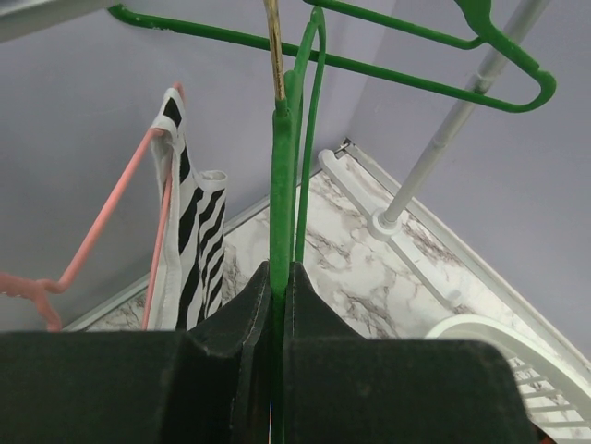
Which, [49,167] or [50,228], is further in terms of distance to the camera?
[50,228]

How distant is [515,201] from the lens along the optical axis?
0.570m

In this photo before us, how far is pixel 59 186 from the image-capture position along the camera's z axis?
361mm

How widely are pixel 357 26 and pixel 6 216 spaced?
1.609 feet

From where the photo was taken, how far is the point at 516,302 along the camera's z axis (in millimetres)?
658

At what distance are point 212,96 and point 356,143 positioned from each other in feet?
1.411

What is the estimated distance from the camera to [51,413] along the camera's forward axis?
3.0cm

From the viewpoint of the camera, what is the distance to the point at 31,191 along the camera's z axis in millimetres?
343

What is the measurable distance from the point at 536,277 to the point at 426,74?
15.39 inches

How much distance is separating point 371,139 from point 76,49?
0.568 meters

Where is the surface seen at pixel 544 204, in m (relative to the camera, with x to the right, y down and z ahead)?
(0.369, -0.032, 0.536)

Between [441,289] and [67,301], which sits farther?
[441,289]

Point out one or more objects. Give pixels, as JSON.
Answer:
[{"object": "green hanger", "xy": [280, 185]}, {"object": "pink hanger", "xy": [107, 208]}]

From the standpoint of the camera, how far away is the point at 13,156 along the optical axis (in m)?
0.307

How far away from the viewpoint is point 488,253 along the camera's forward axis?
673mm

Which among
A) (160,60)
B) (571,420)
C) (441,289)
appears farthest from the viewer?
(441,289)

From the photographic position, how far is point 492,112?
52.1 cm

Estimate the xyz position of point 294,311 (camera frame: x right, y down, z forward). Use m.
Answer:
(-0.001, 0.022, 0.094)
